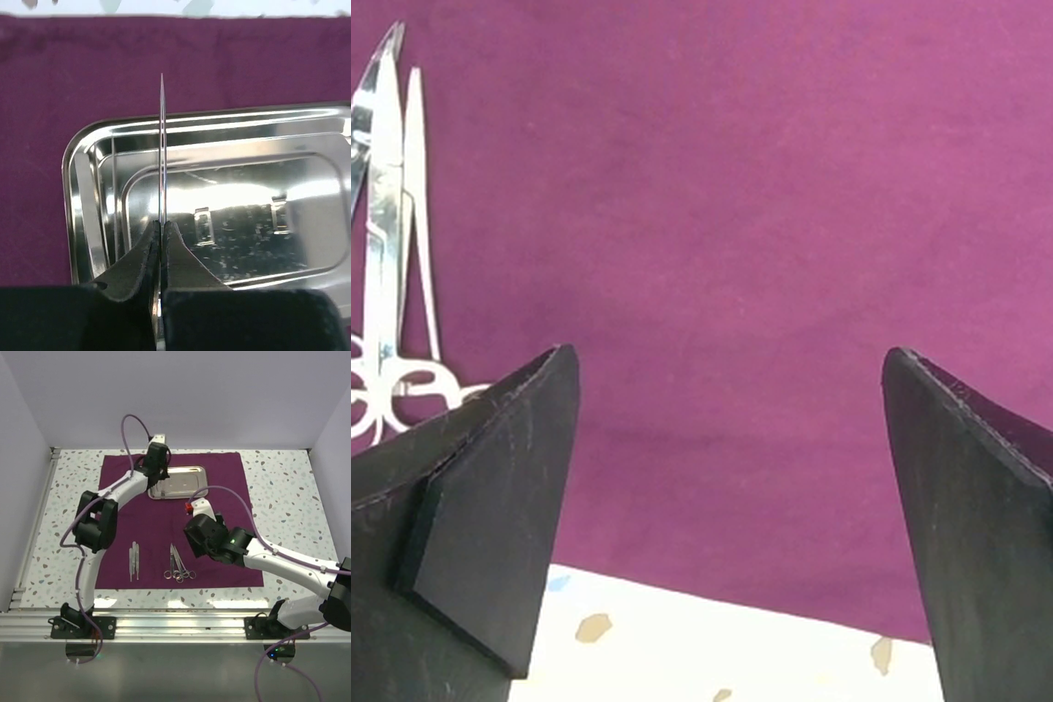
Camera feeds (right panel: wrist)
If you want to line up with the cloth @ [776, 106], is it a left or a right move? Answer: right
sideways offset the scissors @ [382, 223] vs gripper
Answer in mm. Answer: 120 mm to the left
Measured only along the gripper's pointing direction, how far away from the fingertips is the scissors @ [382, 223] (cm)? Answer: 9.1 cm
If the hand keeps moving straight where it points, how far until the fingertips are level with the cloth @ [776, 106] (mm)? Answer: 144 mm
